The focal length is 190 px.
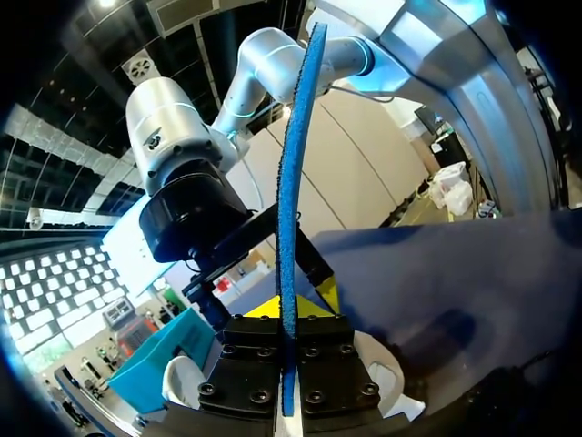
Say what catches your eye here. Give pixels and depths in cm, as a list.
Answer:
- insole (292, 181): 7.0 cm

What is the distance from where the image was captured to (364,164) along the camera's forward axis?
87.67 inches

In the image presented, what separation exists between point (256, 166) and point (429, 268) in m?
2.10

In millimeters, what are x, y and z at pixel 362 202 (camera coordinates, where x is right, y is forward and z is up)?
(900, 2253, 253)

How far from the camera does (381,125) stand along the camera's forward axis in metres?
2.20

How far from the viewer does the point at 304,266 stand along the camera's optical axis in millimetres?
157

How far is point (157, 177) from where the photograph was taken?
0.483 feet

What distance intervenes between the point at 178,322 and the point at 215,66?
16.451ft

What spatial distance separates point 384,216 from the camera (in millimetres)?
2297

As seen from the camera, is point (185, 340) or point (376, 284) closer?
point (376, 284)

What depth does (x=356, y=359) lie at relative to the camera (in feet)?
0.19

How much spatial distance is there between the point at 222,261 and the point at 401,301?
23.8 cm

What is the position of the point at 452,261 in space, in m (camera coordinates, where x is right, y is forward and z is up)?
(0.233, 0.197, -0.055)

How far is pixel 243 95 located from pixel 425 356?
0.57 meters

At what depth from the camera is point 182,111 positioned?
0.527ft

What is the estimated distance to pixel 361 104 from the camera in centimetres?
216.1

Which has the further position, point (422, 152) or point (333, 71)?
point (422, 152)

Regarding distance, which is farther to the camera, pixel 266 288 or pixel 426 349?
pixel 266 288
